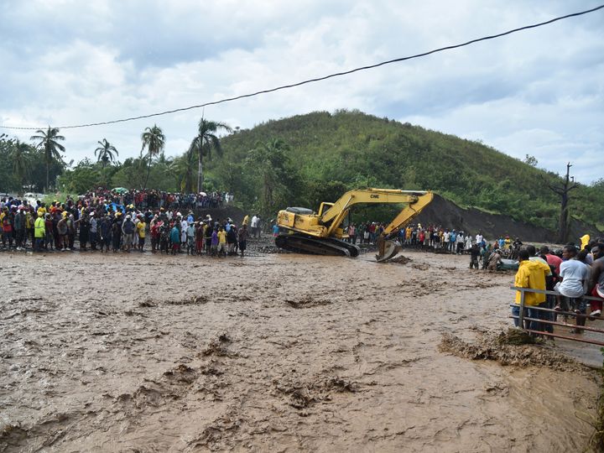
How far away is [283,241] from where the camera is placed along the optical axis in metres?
23.1

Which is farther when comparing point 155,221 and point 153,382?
point 155,221

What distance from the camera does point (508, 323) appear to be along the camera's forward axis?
32.5 ft

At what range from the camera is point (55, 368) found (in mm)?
6237

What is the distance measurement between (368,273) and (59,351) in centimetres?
1203

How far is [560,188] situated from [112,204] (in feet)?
139

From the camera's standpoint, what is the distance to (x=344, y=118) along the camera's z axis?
221 feet

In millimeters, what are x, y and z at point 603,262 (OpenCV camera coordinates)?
(5067, 612, 7774)

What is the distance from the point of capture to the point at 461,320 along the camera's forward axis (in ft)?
33.4

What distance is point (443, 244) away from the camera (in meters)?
28.8

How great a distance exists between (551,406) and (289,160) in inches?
1208

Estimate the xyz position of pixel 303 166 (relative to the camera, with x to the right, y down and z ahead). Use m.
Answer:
(0.12, -6.34, 48.26)

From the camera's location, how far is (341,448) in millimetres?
4555

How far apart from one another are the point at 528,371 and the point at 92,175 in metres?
40.8

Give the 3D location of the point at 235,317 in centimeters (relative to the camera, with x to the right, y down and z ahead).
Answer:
(-142, 193, 967)

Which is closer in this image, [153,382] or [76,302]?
[153,382]

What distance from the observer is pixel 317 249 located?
22563mm

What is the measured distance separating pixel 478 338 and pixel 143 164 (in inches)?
1449

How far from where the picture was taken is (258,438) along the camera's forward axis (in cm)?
468

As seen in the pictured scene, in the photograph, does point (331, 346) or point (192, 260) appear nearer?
point (331, 346)

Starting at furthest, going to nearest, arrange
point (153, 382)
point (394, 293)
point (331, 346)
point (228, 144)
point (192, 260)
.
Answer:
point (228, 144) → point (192, 260) → point (394, 293) → point (331, 346) → point (153, 382)

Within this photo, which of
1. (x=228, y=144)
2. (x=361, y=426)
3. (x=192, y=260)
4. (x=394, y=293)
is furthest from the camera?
(x=228, y=144)

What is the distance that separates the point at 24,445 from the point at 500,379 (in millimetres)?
5820
